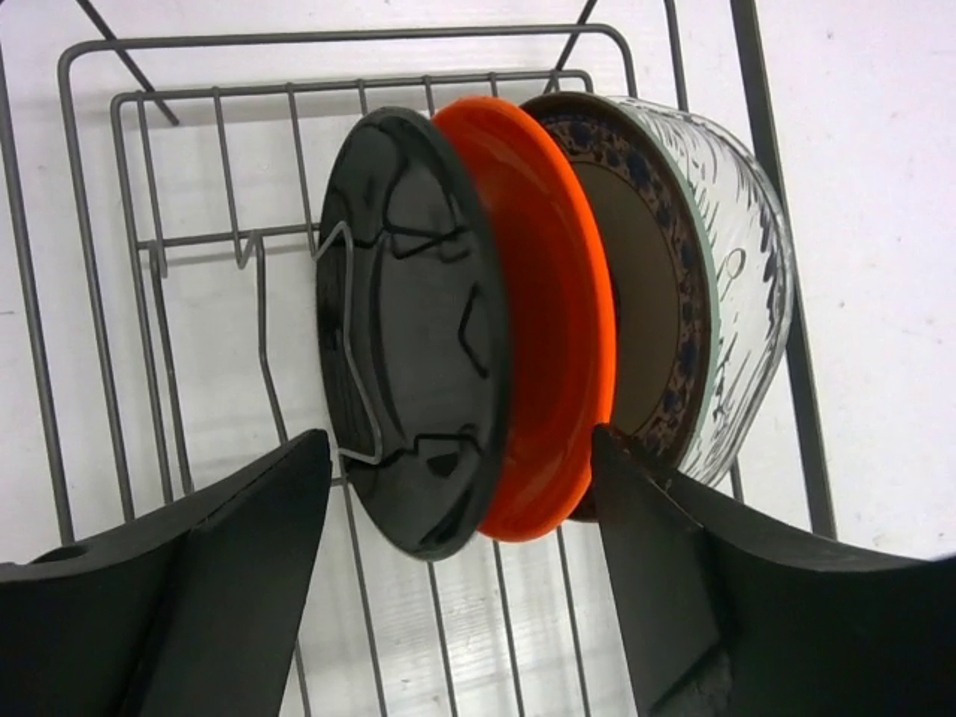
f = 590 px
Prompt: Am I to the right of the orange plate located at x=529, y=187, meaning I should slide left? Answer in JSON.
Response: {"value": false}

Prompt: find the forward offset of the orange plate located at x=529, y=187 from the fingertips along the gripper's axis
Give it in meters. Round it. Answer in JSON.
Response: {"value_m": 0.07}

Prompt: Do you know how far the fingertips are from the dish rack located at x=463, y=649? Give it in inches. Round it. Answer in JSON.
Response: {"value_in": 7}

